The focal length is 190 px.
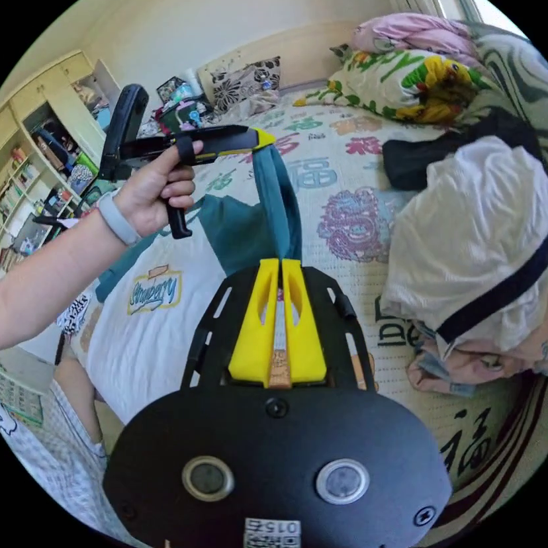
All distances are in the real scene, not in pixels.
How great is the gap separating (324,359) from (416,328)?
0.186 metres

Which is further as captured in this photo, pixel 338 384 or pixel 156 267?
pixel 156 267

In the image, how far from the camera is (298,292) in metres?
0.096

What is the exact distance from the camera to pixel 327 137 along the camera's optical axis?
0.442 m

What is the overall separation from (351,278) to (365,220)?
0.343ft

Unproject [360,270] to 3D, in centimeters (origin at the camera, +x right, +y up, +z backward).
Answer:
(11.3, 0.4, -22.9)

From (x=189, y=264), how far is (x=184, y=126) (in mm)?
1729

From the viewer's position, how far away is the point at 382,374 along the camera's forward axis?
0.164 meters

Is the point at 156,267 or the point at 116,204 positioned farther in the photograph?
the point at 156,267

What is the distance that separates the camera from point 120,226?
16.1 centimetres

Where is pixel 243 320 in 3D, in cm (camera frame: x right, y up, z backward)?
(-1.3, -2.0, -7.9)

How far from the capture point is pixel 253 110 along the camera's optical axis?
0.917 m

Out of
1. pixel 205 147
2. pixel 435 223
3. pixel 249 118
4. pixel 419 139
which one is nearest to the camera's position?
pixel 435 223

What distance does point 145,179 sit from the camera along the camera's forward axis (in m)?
0.154

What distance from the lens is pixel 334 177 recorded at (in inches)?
13.10

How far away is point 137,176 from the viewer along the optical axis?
153mm

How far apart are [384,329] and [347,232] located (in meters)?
0.149

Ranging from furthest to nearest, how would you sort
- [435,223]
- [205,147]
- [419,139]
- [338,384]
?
[419,139] → [205,147] → [435,223] → [338,384]

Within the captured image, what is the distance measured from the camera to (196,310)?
286 millimetres

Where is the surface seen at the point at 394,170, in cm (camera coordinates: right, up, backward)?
(20.9, 17.6, -25.0)

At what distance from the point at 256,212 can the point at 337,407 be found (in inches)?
13.12

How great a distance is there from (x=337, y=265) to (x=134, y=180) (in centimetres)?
26.9

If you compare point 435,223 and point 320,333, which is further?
point 435,223
